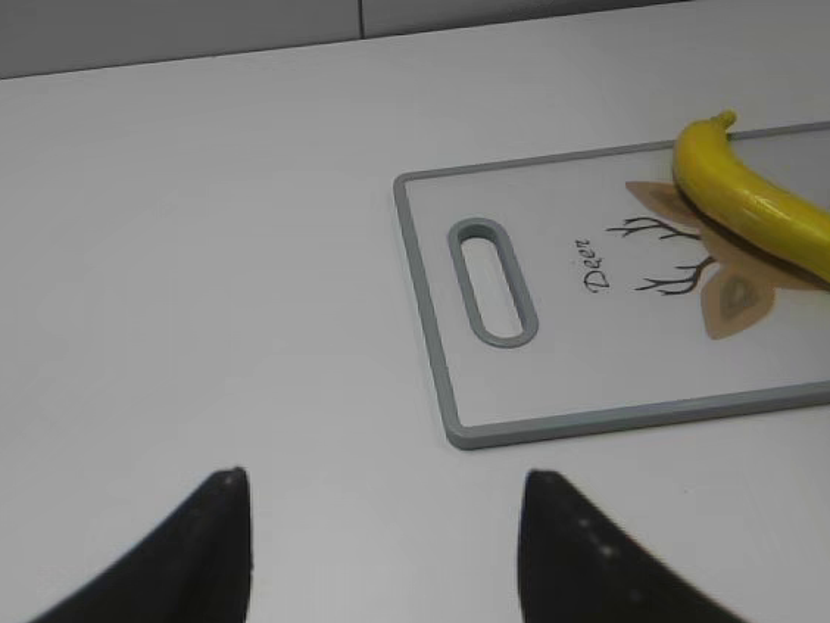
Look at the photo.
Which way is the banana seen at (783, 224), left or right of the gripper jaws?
right

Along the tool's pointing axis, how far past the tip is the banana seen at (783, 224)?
approx. 32.0 cm

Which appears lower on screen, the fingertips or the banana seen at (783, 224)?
the fingertips

